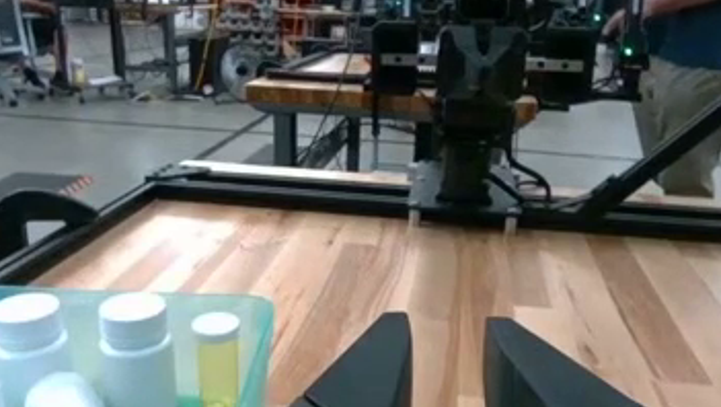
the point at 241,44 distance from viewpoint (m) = 5.43
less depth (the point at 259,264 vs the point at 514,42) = point at 514,42
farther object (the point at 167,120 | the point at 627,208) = point at 167,120
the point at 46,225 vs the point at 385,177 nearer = point at 46,225
